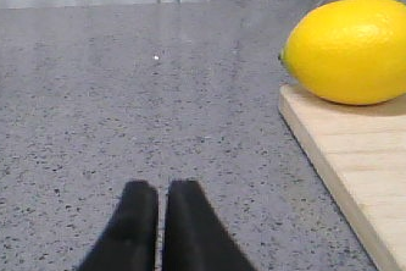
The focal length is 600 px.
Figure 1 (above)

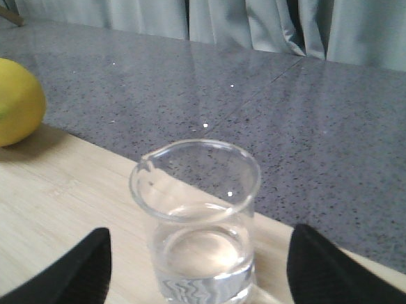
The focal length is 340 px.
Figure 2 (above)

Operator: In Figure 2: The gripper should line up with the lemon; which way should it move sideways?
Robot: Left
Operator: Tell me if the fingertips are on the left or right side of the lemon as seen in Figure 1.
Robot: Left
